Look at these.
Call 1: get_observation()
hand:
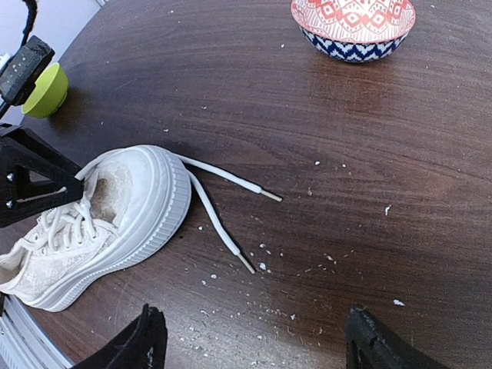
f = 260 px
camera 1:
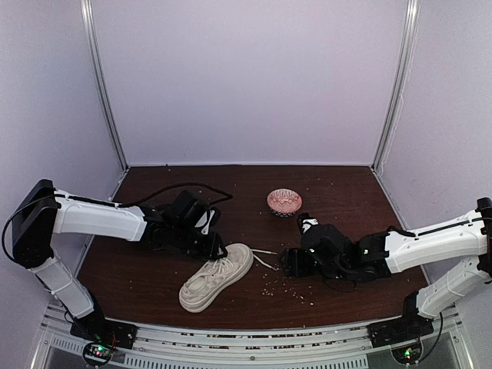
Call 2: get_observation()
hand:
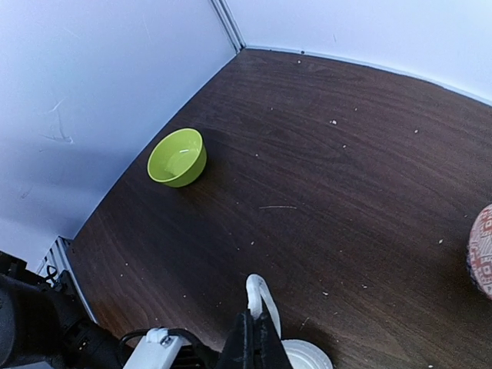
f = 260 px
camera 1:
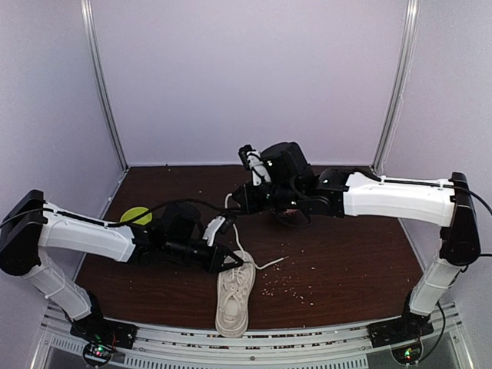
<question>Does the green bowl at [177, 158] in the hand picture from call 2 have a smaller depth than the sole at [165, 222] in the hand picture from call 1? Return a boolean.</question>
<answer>False</answer>
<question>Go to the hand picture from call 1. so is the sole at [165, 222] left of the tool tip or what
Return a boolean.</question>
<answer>True</answer>
